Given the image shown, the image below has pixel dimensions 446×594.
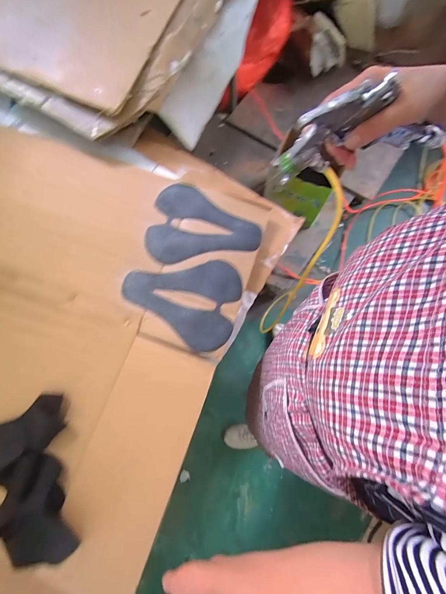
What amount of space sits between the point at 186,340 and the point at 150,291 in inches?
5.21

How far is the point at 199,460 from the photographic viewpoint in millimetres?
1217

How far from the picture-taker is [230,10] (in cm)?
65.7

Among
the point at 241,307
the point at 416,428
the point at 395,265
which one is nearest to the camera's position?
the point at 416,428

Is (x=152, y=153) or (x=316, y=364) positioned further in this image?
(x=152, y=153)

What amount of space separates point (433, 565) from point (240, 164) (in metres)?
1.442

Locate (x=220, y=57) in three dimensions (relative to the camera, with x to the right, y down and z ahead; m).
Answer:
(-0.007, -0.579, 0.691)

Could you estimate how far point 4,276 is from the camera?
60.9 cm

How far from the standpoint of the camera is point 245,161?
136.8 cm

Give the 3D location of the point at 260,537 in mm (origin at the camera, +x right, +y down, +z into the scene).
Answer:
(147, 938, 1116)

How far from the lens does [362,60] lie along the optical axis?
1434 millimetres

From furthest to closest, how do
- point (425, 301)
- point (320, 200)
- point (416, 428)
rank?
point (320, 200) → point (425, 301) → point (416, 428)

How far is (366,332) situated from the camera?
24.4 centimetres

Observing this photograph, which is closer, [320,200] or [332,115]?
[332,115]

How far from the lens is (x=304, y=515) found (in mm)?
1120

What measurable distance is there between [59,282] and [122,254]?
0.142 m

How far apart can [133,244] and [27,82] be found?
41.1 cm

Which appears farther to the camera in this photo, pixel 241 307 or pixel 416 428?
pixel 241 307

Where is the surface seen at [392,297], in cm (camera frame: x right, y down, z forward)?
(14.1, 0.0, 23.8)

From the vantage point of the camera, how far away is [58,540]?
0.494 metres

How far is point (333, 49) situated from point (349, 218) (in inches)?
28.52

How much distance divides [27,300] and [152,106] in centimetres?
50.4

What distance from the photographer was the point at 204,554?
108.4cm
